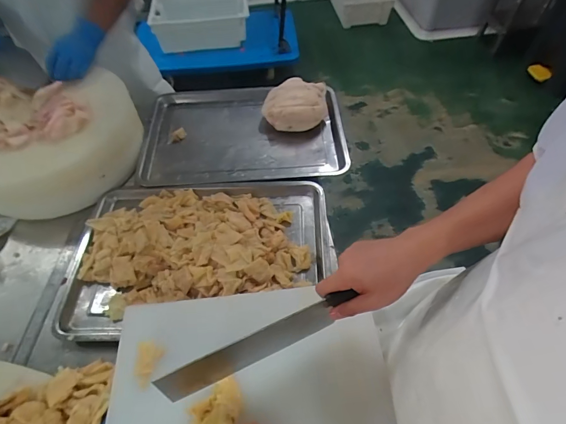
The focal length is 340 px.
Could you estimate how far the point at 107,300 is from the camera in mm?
629

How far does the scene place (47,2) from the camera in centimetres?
84.0

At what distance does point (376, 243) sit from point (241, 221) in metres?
0.330

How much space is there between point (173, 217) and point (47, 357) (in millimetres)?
317

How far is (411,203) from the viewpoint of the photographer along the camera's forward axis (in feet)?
5.693

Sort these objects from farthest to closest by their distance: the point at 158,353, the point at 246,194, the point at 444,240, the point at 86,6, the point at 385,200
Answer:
the point at 385,200, the point at 86,6, the point at 246,194, the point at 158,353, the point at 444,240

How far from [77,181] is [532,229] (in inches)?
30.85

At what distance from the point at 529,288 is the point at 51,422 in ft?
1.993

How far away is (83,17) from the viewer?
2.944ft

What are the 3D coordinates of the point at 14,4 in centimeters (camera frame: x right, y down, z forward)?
(-65.9, -50.8, 86.2)

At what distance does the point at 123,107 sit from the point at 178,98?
0.203 m

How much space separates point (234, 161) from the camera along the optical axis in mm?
820

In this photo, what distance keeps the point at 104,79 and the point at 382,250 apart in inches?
29.07

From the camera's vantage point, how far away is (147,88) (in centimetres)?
102.7

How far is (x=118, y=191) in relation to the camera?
75.6 cm

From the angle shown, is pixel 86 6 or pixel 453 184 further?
pixel 453 184

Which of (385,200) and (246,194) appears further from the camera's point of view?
(385,200)

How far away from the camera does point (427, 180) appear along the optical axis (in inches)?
72.25

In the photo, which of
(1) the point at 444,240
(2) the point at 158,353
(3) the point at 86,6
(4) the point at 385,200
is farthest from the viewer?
(4) the point at 385,200

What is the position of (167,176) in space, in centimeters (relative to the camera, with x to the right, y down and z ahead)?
(-26.6, -8.1, 79.4)

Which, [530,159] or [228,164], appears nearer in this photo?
[530,159]

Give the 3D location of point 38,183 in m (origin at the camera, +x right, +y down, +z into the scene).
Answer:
(-0.499, -0.058, 0.704)

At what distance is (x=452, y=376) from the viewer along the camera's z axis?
0.279 meters
